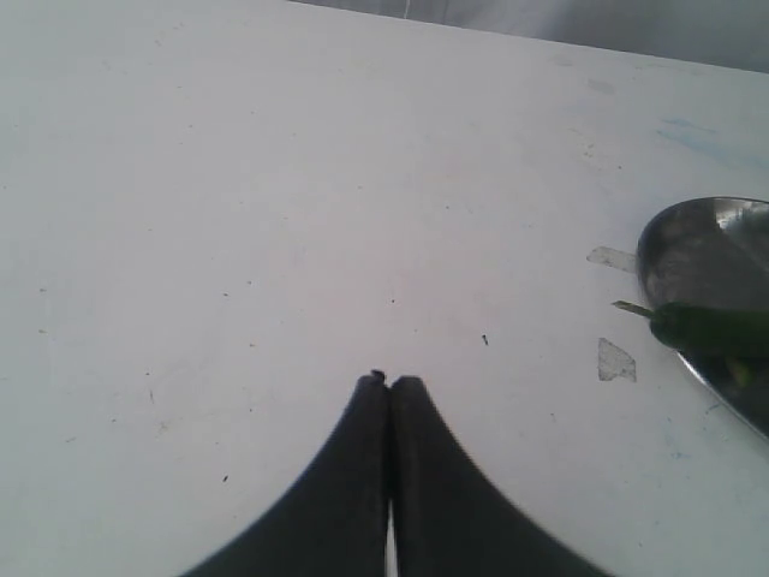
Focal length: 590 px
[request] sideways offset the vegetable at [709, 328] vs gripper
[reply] About 7.2 in to the right.
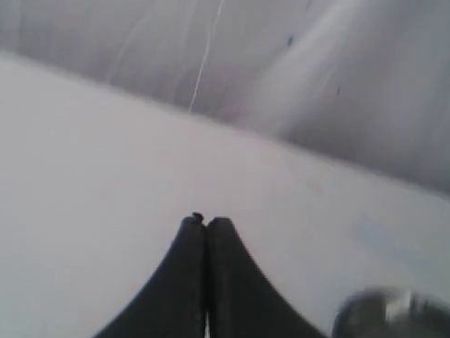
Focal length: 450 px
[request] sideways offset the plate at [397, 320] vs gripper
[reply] About 7.9 in to the right.
